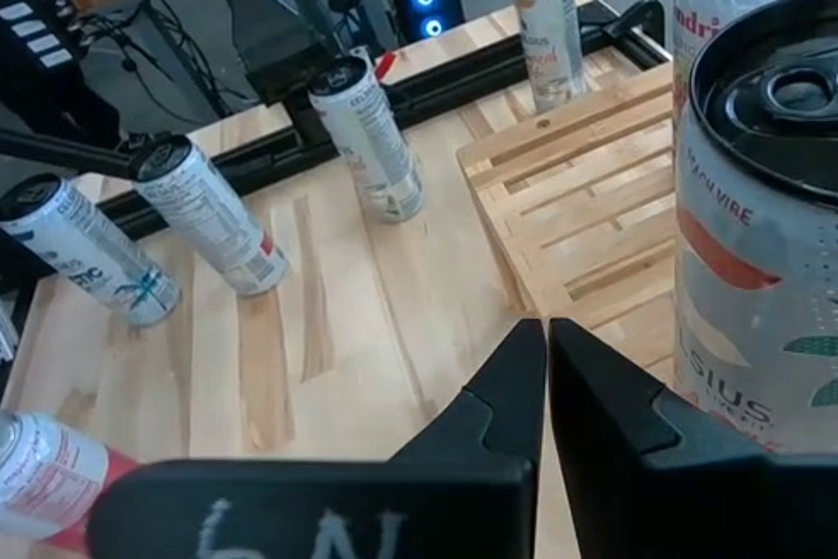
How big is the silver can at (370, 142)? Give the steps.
Physical span: about 15.7 cm
Edges: (330, 65), (410, 217)
Span in the image = sqrt((410 - 330)^2 + (217 - 65)^2) = 172 px
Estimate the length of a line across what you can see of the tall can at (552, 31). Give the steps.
Physical span: about 5.5 cm
Edges: (521, 38), (578, 26)
Span in the image = sqrt((578 - 521)^2 + (38 - 26)^2) = 58 px
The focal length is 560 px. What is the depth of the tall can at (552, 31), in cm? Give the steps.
Depth = focal length * physical span / span in the image = 560 * 5.5 / 58 = 53.1 cm
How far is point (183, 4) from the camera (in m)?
1.588
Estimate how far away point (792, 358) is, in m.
0.087
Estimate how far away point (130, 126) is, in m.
2.253
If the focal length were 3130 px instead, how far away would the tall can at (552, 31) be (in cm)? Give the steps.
Depth = focal length * physical span / span in the image = 3130 * 5.5 / 58 = 296.8 cm
